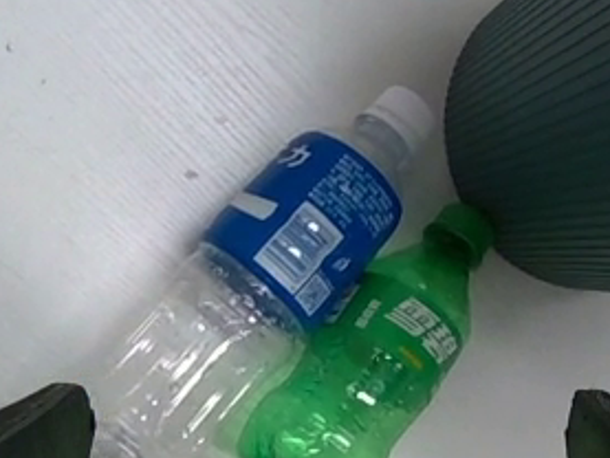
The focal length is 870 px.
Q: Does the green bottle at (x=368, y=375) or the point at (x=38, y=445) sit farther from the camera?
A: The green bottle at (x=368, y=375)
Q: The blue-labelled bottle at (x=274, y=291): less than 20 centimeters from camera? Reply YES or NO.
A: NO
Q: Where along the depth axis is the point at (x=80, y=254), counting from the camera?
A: 38.8 centimeters
